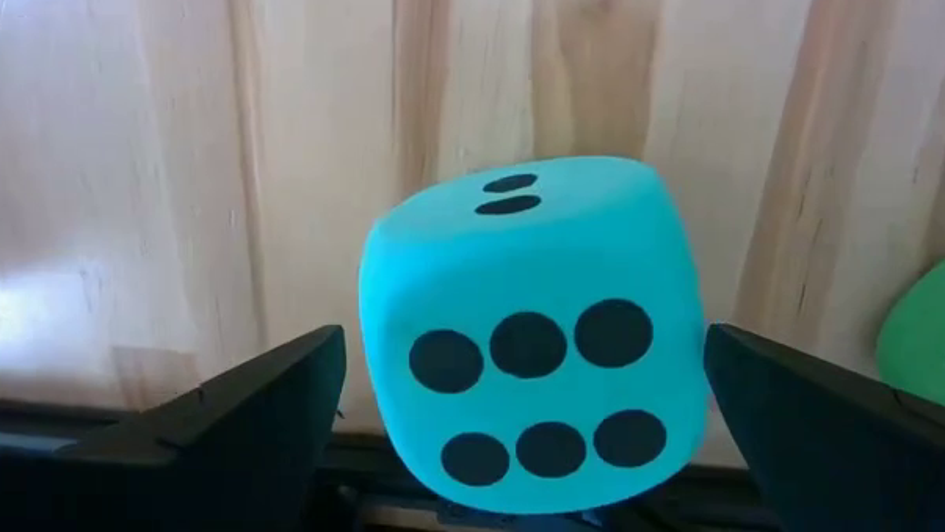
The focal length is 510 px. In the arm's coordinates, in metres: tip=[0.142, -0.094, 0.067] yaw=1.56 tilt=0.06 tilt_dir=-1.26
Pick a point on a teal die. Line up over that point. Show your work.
Teal die: at (535, 344)
Spot straight below the gripper: (529, 343)
Offset right in the picture ≈ 0.002 m
Offset up in the picture ≈ 0.001 m
Picture right, in the arm's axes = (cos(yaw), sin(yaw)) = (cos(1.56), sin(1.56)) = (0.011, 1.000)
Picture up, in the arm's axes = (-sin(yaw), cos(yaw)) = (-1.000, 0.011)
Move = offset right · picture right + offset up · picture up = 0.002 · (0.011, 1.000) + 0.001 · (-1.000, 0.011) = (-0.001, 0.002) m
Goal = tip + move = (0.142, -0.094) + (-0.001, 0.002) = (0.141, -0.092) m
Length of the move = √((-0.001)² + 0.002²) = 0.002 m
Lined up already (within 0.02 m)? 0.002 < 0.02, so yes
